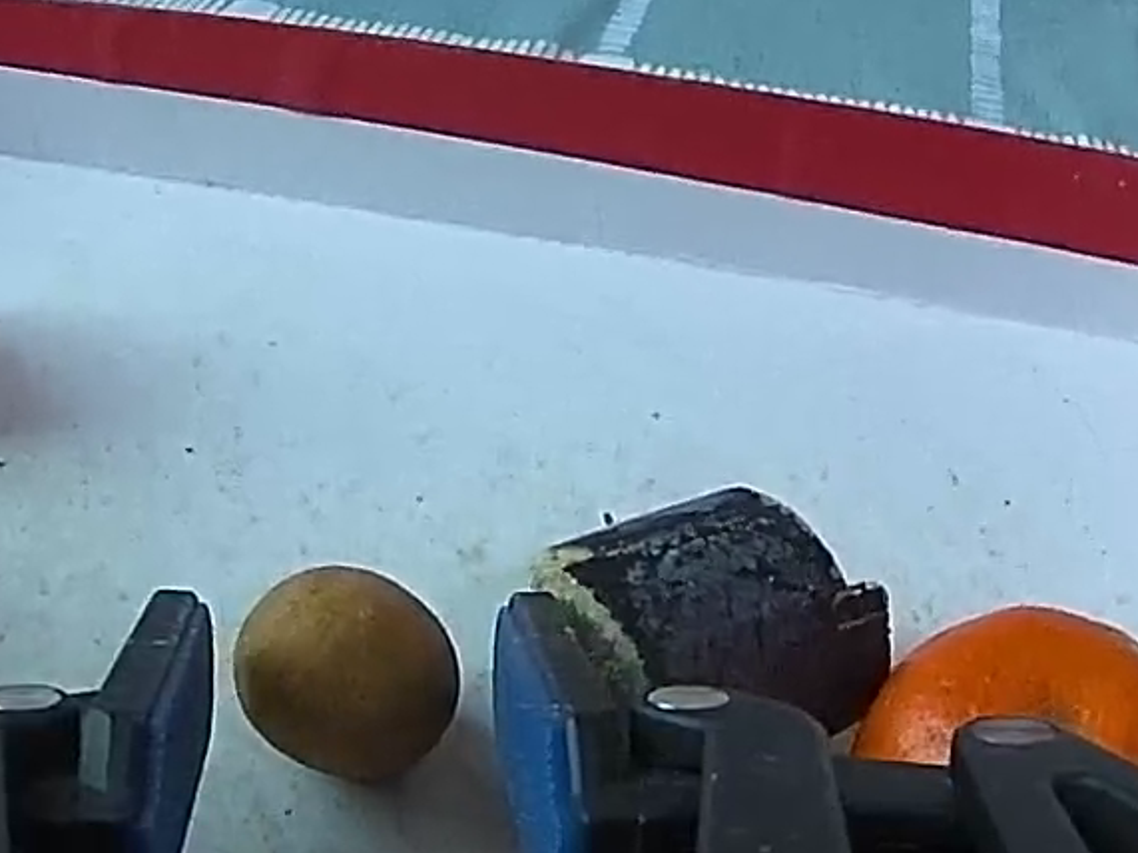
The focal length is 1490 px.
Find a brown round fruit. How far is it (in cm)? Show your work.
Position in the image: (341, 656)
Opposite edges: (267, 593), (426, 752)
Size in the image = sqrt((426 - 267)^2 + (752 - 593)^2) = 225 px
Real size ≈ 2.7 cm
Depth = focal length * real size / size in the image = 1490 * 2.7 / 225 = 17.9 cm
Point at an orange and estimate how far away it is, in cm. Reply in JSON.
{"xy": [1061, 666], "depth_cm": 14.8}
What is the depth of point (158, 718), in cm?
10.3
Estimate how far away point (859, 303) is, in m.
0.255
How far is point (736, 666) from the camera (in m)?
0.154
